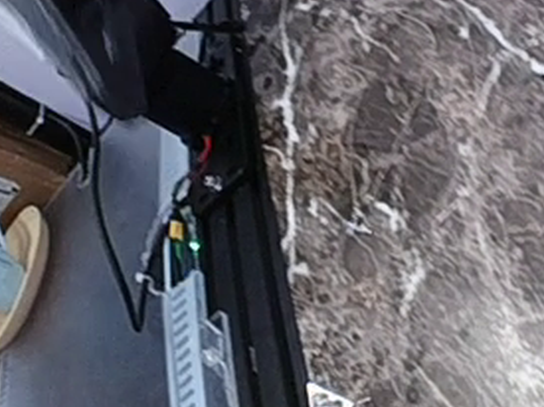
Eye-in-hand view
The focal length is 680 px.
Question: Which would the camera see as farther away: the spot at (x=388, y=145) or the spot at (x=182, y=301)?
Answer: The spot at (x=182, y=301)

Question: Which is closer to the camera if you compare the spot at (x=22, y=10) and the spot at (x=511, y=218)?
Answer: The spot at (x=22, y=10)

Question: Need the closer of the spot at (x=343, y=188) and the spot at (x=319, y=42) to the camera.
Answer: The spot at (x=343, y=188)

